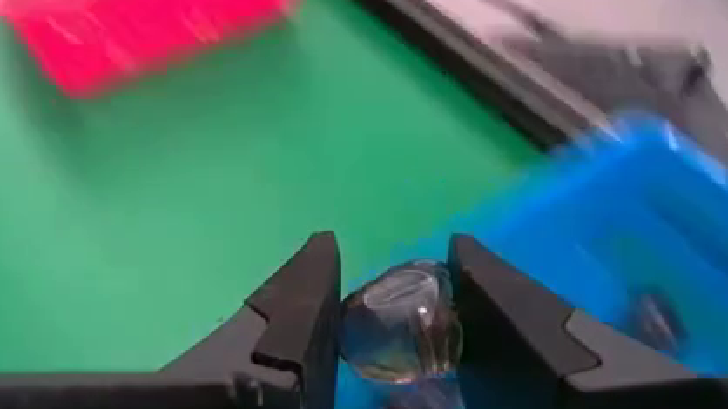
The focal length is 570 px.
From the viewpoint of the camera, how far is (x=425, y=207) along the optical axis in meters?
0.24

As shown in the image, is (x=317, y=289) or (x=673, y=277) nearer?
(x=317, y=289)

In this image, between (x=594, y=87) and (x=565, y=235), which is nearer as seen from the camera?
(x=565, y=235)

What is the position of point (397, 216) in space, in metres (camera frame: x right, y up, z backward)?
(0.014, -0.005, -0.234)

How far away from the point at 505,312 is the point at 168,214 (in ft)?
0.58

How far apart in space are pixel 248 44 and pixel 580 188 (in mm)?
180

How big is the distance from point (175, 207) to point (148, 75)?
81mm

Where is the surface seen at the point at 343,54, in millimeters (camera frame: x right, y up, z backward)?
(-11, 78, -289)

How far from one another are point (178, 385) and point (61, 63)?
24.3 cm

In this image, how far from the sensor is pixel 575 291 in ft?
0.72

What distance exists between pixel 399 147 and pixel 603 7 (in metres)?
1.90

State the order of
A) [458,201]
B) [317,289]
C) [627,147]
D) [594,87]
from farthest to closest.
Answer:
1. [594,87]
2. [458,201]
3. [627,147]
4. [317,289]

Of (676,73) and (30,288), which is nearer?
(30,288)

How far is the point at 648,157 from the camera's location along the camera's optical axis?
0.19m

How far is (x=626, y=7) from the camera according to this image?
1877 millimetres

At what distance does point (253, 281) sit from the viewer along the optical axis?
0.21 meters

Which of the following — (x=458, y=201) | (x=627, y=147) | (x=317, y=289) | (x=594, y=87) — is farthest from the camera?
(x=594, y=87)

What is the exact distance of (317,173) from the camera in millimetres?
243

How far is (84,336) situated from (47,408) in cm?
17.5

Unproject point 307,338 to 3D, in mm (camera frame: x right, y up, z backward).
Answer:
(-7, -16, -67)

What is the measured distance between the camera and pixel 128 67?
0.26 m

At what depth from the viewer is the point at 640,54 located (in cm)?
74.7

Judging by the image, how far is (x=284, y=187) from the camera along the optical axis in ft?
0.78
